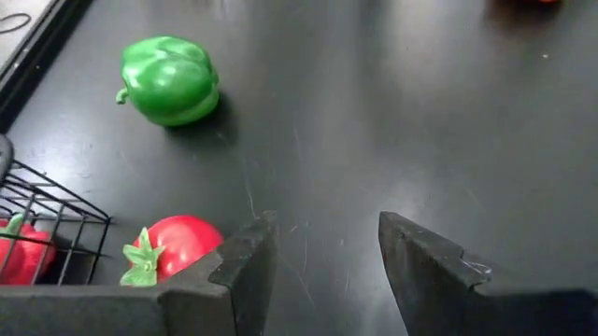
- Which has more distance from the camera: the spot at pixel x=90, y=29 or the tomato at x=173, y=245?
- the spot at pixel x=90, y=29
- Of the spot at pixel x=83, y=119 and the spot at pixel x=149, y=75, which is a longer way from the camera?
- the spot at pixel x=83, y=119
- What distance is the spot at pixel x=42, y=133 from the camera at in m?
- roughly 0.320 m
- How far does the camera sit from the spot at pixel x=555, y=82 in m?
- roughly 0.278 m
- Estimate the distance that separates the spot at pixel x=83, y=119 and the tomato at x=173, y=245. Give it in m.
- roughly 0.223 m
